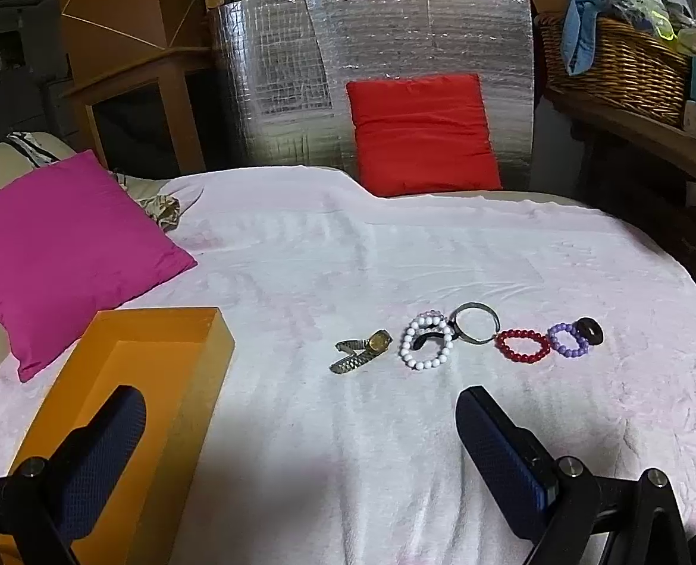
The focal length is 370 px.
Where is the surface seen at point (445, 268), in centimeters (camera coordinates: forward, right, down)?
(55.5, 15.1, -2.1)

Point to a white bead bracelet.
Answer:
[426,343]

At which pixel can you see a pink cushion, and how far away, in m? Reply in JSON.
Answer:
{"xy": [61, 244], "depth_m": 0.471}

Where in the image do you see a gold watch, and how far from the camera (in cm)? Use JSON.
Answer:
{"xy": [361, 349], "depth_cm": 43.4}

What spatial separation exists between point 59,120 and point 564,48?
503.8 cm

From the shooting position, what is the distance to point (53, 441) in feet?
0.978

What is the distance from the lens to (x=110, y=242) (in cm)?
53.8

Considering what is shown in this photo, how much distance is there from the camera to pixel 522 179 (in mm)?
1143

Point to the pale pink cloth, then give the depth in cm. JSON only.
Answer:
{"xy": [359, 244], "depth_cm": 64.1}

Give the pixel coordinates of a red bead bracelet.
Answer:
(523, 344)

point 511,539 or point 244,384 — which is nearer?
point 511,539

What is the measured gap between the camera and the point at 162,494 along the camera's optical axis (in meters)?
0.245

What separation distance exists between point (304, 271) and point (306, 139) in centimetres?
72.2

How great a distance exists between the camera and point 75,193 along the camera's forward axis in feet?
1.736

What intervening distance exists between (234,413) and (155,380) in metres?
0.121

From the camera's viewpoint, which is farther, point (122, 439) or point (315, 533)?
point (315, 533)

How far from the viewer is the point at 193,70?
0.893 meters

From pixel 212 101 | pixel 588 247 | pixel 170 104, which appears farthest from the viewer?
pixel 212 101

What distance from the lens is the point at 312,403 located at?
1.212 ft

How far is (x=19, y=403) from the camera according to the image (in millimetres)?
362

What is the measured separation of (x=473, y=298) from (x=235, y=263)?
1.348 feet

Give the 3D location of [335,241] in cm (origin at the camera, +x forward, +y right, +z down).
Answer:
(66.4, -2.3, -7.4)

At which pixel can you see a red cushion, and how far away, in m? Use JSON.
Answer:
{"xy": [423, 132], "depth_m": 0.940}
